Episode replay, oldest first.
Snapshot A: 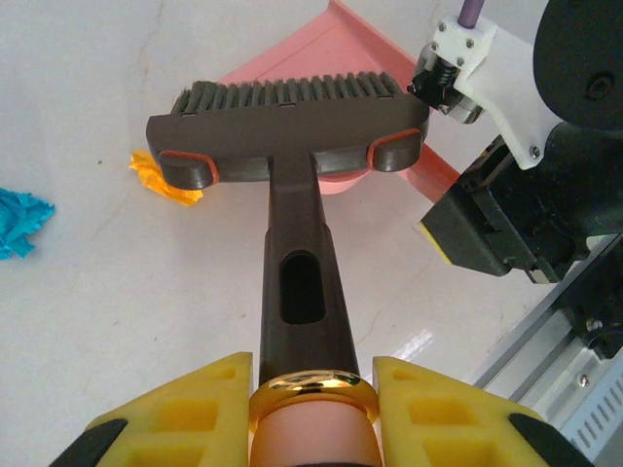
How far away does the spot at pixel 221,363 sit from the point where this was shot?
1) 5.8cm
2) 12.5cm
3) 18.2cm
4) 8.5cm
4
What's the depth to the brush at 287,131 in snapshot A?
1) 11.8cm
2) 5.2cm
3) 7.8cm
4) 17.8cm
4
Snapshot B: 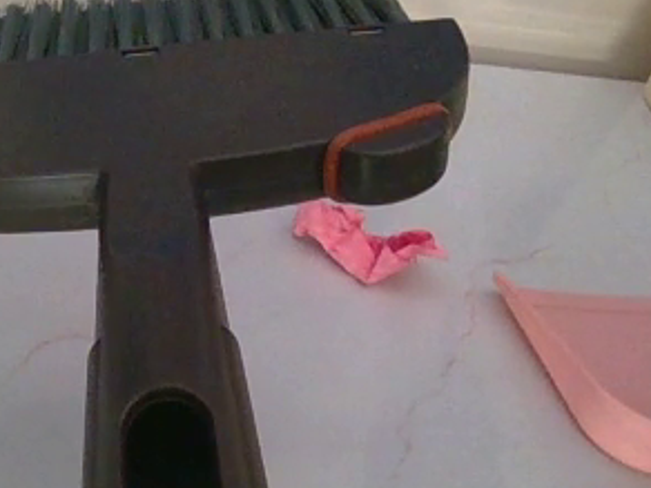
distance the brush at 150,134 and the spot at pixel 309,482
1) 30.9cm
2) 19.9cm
2
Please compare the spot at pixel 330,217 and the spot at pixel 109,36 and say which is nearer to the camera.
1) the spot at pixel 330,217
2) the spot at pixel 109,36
2
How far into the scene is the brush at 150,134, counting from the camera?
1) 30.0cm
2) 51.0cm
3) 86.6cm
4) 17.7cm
4
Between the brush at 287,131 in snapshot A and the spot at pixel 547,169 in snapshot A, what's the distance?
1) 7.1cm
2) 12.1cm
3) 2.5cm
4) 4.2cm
2
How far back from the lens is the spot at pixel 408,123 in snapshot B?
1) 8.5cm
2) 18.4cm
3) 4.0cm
2
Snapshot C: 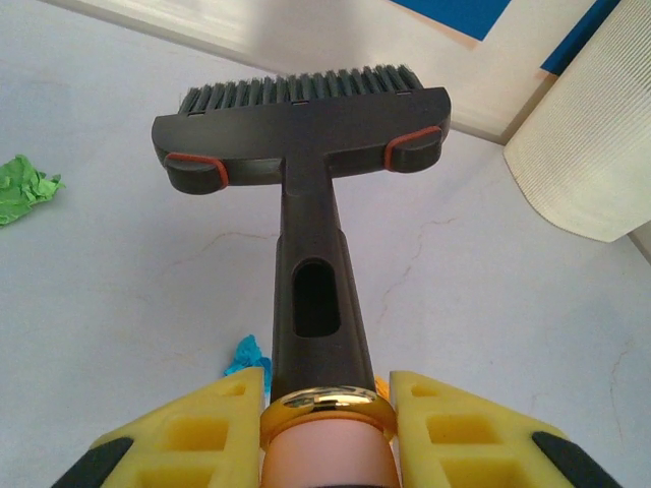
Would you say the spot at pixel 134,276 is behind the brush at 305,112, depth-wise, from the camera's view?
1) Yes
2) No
1
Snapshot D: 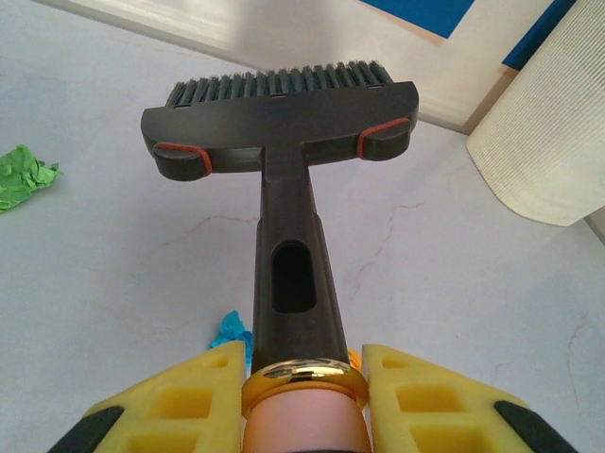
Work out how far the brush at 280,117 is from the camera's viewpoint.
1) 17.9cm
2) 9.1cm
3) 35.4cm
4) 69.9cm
1
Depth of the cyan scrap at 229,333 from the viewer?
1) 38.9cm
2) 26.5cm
2
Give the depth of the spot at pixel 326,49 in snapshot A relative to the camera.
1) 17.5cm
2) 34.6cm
2
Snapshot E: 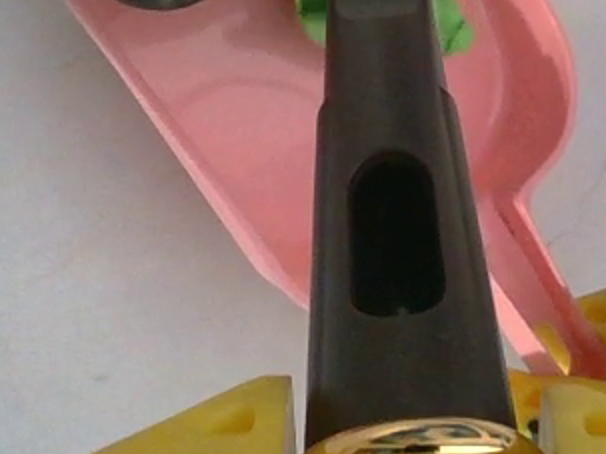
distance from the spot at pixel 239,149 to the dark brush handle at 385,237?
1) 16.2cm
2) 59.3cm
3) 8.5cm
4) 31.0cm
1
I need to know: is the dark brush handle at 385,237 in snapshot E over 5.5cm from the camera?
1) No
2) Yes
2
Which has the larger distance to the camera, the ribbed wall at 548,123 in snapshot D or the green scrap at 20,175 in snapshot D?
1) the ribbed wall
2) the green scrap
1
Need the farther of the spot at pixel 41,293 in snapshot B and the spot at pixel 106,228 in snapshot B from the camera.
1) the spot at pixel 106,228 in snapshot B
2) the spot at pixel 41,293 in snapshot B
2
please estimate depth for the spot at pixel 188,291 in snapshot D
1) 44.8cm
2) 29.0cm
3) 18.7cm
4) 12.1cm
2
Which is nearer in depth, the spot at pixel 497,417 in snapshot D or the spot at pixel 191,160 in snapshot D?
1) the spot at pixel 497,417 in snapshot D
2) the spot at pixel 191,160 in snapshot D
1
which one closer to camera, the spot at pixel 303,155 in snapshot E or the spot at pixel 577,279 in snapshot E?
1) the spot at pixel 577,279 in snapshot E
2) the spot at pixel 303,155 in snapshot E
2
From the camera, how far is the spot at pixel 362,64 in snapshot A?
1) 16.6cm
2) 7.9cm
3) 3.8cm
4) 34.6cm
4
